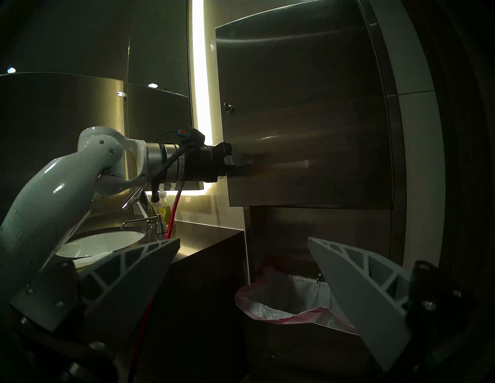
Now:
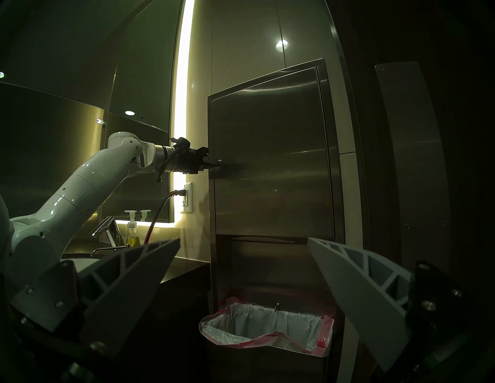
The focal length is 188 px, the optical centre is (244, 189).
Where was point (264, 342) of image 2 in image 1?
[306, 318]
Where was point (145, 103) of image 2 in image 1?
[163, 64]
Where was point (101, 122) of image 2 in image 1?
[122, 94]
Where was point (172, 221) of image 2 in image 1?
[202, 188]
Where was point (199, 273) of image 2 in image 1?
[234, 242]
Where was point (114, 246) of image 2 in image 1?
[146, 217]
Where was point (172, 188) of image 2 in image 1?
hidden
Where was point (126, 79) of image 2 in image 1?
[141, 45]
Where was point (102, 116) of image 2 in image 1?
[122, 88]
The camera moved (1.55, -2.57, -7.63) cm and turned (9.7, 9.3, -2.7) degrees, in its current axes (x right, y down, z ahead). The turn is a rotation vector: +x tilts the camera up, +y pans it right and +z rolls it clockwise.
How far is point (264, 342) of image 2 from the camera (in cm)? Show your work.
Same point in image 1: (306, 318)
Lens distortion: too large to triangulate
Depth by eye ≈ 43.8 cm
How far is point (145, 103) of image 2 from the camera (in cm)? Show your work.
Same point in image 1: (163, 64)
Lens distortion: too large to triangulate
Depth by eye ≈ 83.8 cm
